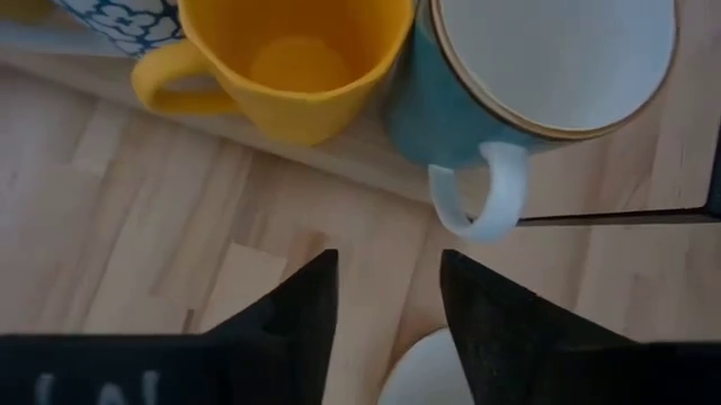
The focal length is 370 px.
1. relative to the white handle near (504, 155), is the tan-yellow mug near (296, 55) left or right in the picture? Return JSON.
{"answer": "left"}
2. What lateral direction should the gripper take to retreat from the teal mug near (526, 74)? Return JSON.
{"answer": "left"}
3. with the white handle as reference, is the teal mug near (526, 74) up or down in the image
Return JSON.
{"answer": "up"}
